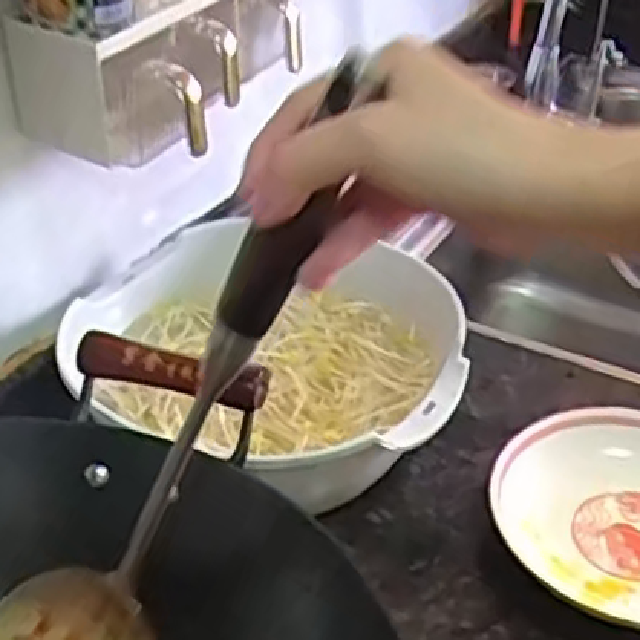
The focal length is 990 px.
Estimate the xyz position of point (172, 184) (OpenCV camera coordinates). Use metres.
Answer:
(-0.141, -0.129, 0.952)

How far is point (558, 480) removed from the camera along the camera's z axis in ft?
2.41

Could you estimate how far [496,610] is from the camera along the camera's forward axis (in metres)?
0.66

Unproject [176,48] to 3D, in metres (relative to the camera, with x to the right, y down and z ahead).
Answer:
(-0.105, -0.200, 0.734)

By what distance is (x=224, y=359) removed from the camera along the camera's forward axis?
40.8 cm

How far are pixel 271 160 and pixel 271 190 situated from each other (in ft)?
0.04

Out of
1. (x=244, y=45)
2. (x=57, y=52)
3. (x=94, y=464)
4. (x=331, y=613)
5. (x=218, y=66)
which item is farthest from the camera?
(x=244, y=45)

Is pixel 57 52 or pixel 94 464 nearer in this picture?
pixel 94 464

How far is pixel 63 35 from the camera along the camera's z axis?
2.197ft

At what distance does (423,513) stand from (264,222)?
423 mm

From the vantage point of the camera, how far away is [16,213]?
29.40 inches

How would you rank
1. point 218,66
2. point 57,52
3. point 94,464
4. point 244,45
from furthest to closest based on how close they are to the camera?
point 244,45 > point 218,66 > point 57,52 > point 94,464

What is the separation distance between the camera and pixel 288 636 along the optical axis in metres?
0.48

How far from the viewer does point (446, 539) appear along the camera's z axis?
0.72 metres

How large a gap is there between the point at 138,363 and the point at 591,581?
0.35 metres

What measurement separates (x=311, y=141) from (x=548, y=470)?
46.7 cm

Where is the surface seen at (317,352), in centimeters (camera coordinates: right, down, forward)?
(-0.2, 2.7, 80.5)

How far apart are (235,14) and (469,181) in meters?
0.51

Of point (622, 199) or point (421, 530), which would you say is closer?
point (622, 199)

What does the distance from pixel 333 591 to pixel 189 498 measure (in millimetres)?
97

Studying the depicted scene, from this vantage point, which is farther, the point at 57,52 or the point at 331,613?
the point at 57,52

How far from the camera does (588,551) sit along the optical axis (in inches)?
27.27

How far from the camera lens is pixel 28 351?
2.591 feet
